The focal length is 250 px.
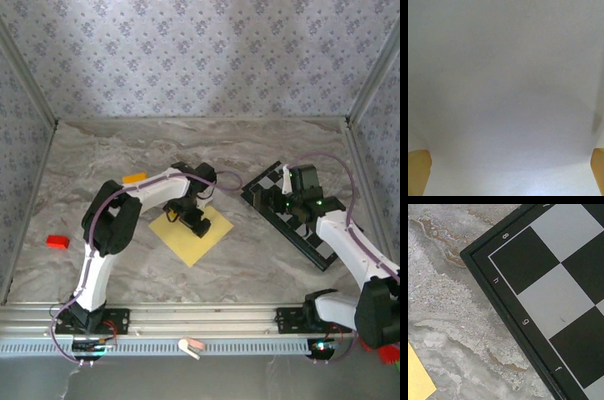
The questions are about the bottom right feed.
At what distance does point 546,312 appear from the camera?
175 mm

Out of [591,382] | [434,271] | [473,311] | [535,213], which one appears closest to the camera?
[591,382]

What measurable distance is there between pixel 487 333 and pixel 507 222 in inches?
3.87

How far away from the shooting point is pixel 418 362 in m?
0.245

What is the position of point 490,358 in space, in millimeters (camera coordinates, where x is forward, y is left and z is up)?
(224, 13, -51)

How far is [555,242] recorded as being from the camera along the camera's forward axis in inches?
7.19

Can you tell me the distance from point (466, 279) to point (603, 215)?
137mm

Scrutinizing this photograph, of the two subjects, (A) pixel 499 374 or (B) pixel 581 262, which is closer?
(B) pixel 581 262

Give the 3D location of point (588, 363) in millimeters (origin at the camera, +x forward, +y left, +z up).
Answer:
(160, -54, -40)

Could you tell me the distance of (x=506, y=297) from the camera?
18.6cm

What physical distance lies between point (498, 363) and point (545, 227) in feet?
0.398

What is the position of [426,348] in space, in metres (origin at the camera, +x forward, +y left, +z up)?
(0.245, 0.076, -0.045)

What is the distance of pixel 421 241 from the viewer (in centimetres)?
27.2

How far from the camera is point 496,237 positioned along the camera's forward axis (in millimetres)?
198

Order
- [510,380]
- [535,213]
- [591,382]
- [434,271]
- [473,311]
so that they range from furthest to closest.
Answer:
[434,271], [473,311], [510,380], [535,213], [591,382]

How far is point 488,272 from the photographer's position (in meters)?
0.194

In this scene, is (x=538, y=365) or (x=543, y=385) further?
(x=543, y=385)

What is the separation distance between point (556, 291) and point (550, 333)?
0.031 metres

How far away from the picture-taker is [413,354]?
248mm

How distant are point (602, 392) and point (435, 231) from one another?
0.222 metres

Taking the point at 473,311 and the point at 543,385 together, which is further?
the point at 473,311

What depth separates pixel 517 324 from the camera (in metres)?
0.180
